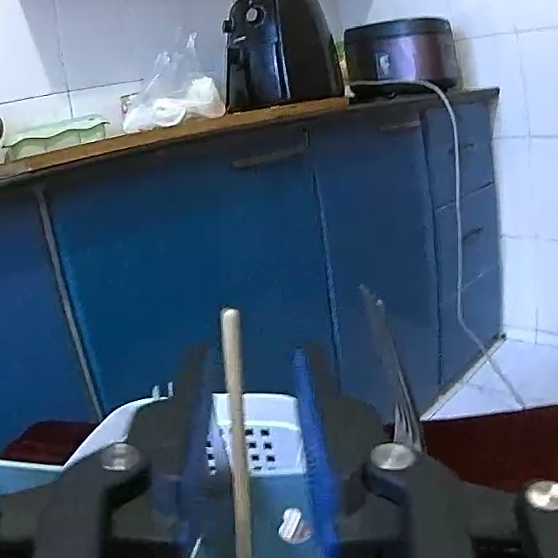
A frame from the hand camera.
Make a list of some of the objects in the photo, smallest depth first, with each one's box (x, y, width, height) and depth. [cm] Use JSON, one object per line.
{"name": "wooden door", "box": [309, 109, 136, 309], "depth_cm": 100.2}
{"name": "white plastic bag", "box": [123, 29, 102, 104], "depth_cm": 102.8}
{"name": "rice cooker", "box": [344, 17, 117, 80], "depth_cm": 127.4}

